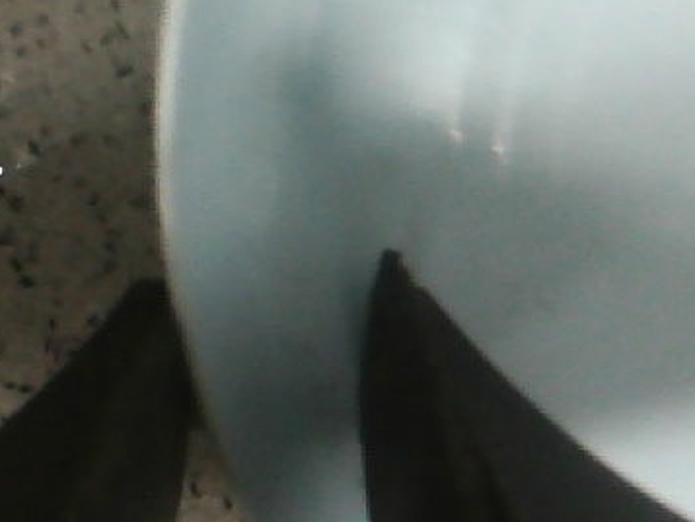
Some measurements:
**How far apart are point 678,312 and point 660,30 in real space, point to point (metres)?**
0.036m

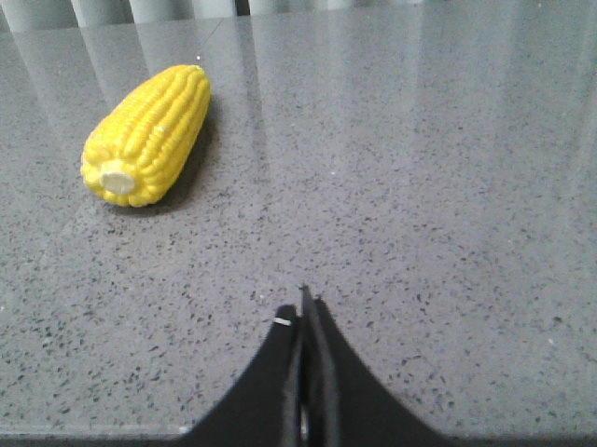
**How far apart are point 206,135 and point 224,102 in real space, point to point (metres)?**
0.066m

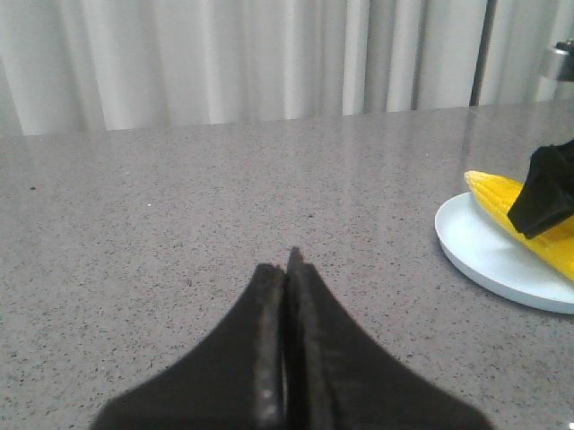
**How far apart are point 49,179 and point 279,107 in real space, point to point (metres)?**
0.383m

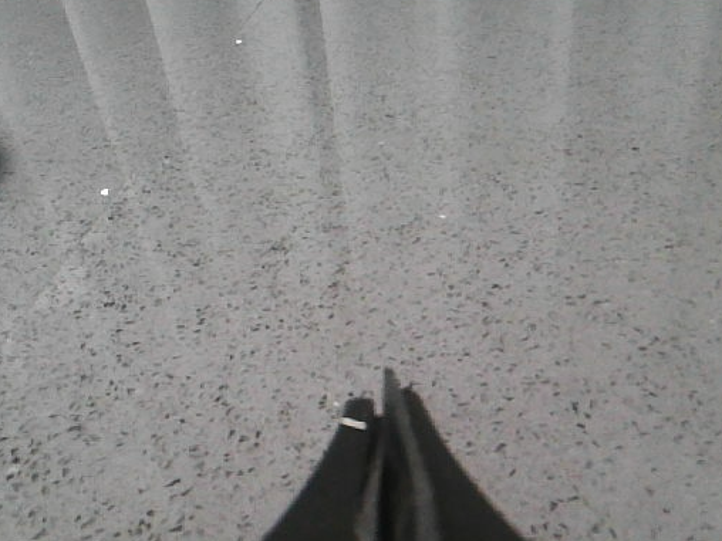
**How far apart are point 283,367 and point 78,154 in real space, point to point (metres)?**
0.215m

